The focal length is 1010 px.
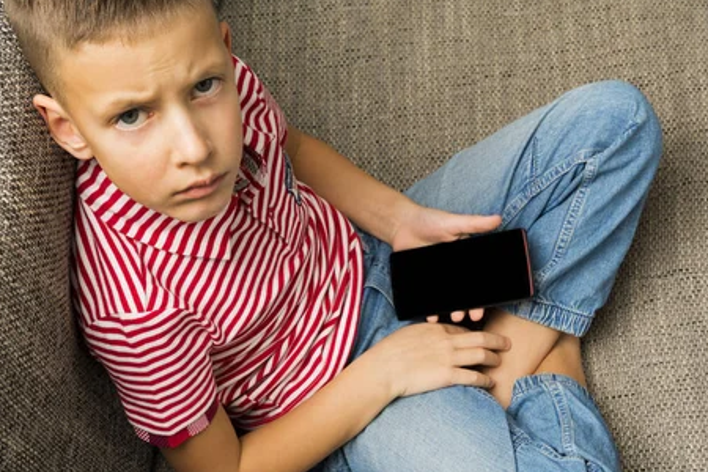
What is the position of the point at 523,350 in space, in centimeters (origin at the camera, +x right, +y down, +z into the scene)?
(18, 12, 109)

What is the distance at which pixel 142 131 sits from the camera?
2.54 ft

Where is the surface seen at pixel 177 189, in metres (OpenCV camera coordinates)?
(-0.14, -0.04, 0.80)

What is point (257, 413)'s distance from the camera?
1062 millimetres

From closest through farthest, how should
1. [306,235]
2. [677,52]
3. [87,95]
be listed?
1. [87,95]
2. [306,235]
3. [677,52]

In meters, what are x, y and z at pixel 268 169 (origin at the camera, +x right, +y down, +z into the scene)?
(-0.08, -0.07, 0.99)

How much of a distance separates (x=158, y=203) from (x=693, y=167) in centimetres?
66

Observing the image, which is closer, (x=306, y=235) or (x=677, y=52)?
(x=306, y=235)

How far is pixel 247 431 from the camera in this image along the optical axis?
3.55 feet

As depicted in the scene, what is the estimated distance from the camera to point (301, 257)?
3.37ft

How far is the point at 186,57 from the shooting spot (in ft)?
2.49

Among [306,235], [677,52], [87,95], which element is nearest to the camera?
[87,95]

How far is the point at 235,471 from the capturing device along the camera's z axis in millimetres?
980

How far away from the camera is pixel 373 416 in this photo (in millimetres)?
1022

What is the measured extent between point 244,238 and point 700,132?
58 centimetres

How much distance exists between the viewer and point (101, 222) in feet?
2.89

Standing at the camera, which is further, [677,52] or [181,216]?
[677,52]

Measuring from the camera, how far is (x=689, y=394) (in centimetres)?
106

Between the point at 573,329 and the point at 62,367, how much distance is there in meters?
0.53

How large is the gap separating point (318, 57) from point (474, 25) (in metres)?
0.20

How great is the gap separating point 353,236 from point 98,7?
460 mm

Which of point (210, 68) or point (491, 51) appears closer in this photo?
point (210, 68)

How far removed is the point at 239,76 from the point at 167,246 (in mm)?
220
